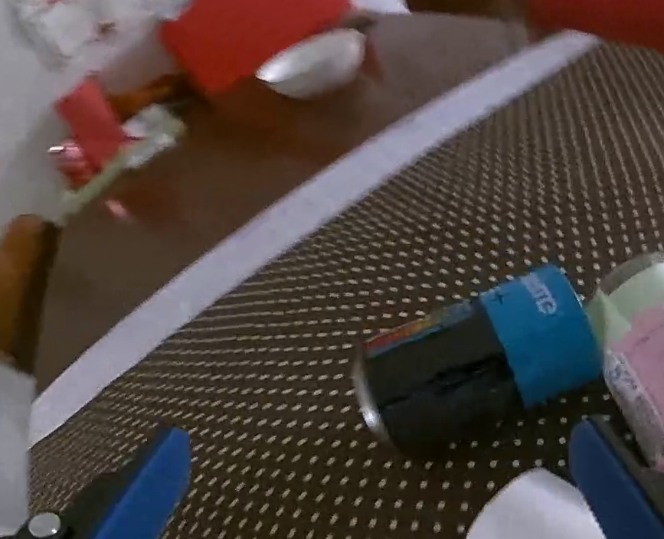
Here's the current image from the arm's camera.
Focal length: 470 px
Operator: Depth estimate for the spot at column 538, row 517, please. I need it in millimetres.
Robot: 149 mm
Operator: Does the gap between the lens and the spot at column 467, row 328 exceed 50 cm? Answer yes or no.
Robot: No
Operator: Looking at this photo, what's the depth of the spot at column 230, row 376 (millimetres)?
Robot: 349 mm
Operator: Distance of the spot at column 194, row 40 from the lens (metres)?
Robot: 0.876 m
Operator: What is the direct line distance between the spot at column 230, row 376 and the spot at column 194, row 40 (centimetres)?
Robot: 79.7 cm
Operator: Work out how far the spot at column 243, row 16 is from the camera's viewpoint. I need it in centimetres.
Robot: 88.3 cm
